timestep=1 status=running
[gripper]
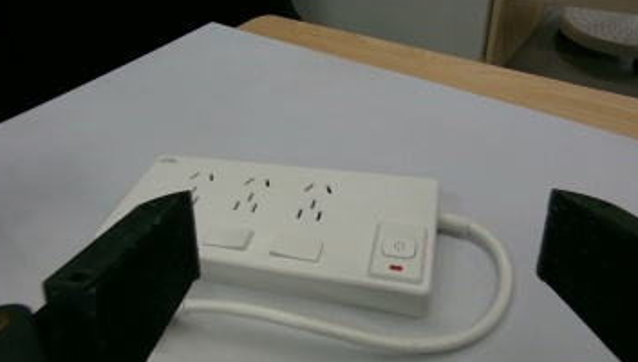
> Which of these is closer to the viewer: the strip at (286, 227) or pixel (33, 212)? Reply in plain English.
In this photo, of the strip at (286, 227) and pixel (33, 212), the one closer to the camera is the strip at (286, 227).
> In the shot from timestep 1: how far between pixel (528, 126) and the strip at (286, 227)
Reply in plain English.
Taking depth into account, pixel (528, 126) and the strip at (286, 227) are 22.1 centimetres apart.
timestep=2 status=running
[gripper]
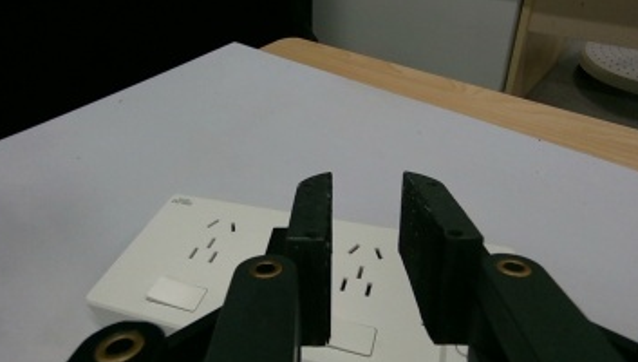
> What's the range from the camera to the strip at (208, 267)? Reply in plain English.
The strip at (208, 267) sits 21.5 centimetres from the camera.
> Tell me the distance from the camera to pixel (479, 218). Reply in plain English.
The z-distance from the camera to pixel (479, 218) is 25.4 centimetres.
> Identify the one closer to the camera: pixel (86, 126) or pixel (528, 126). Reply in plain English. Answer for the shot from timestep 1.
Comparing how far pixel (86, 126) and pixel (528, 126) are from the camera, the nearer is pixel (528, 126).
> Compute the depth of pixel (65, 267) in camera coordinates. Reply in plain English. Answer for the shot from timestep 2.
In camera coordinates, pixel (65, 267) has a depth of 25.9 centimetres.
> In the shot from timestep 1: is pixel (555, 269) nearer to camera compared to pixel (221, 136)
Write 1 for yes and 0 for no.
1
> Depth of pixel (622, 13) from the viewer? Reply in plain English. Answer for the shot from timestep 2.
The depth of pixel (622, 13) is 106.9 centimetres.
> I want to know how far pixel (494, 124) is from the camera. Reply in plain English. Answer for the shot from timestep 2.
The camera depth at pixel (494, 124) is 36.6 centimetres.
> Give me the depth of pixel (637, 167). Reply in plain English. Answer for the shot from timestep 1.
Pixel (637, 167) has a depth from the camera of 27.0 centimetres.
